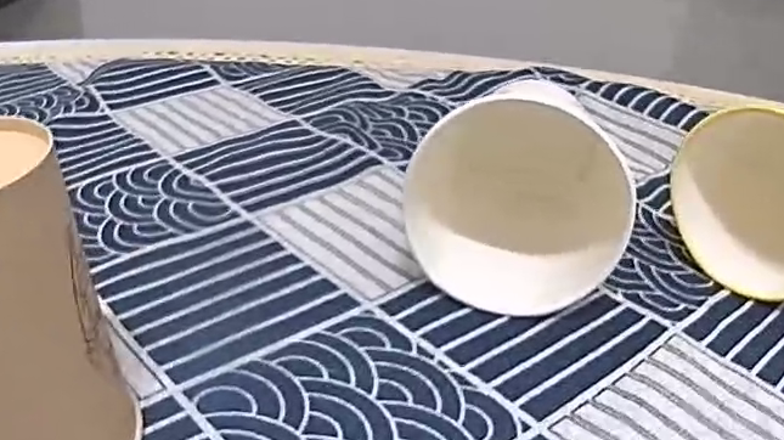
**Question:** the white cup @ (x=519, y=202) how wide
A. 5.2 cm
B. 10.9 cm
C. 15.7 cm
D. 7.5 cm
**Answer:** D

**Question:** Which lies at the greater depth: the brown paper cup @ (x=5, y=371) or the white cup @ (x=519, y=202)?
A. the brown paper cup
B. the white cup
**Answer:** B

